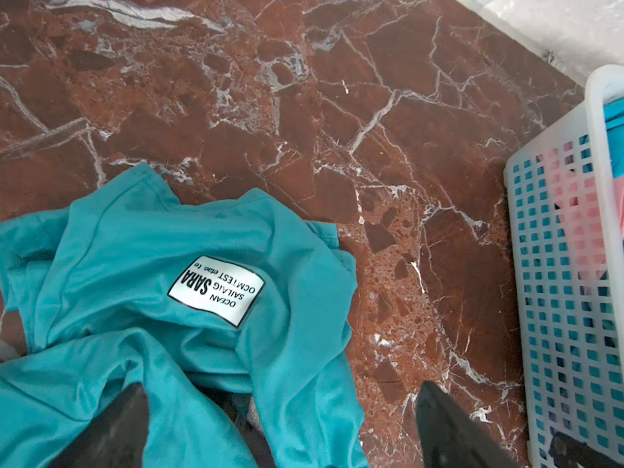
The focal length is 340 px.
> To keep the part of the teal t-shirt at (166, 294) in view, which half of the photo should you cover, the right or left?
right
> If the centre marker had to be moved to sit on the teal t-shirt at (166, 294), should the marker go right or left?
left
